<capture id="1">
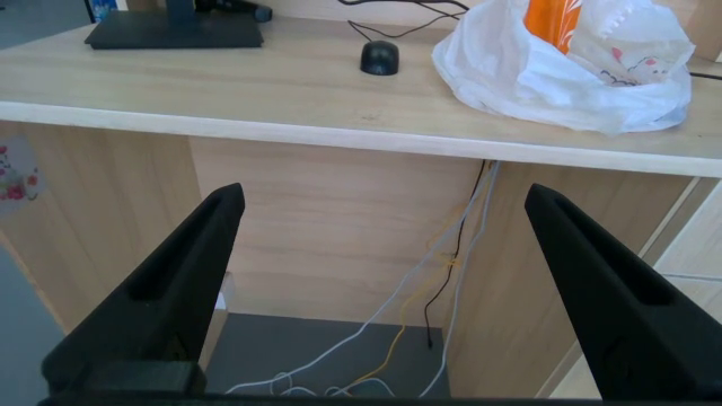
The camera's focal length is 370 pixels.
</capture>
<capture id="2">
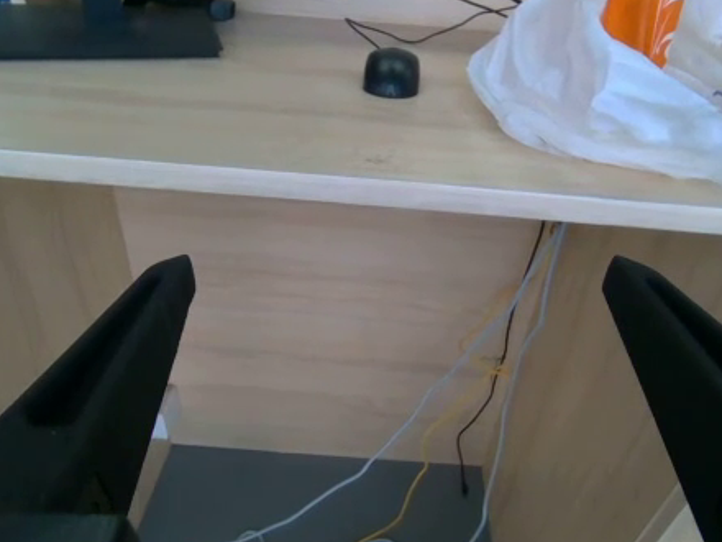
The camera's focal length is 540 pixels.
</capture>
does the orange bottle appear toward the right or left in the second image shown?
right
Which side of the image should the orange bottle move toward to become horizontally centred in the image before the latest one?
left
